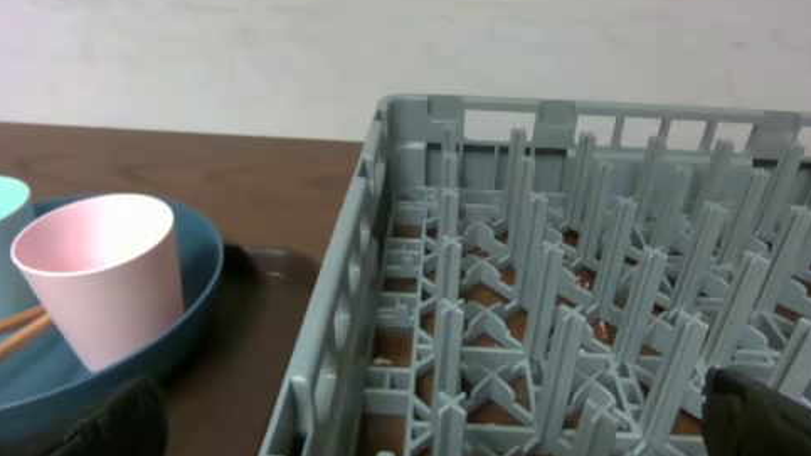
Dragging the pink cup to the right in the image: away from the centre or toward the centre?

Toward the centre.

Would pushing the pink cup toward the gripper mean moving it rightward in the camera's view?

Yes.

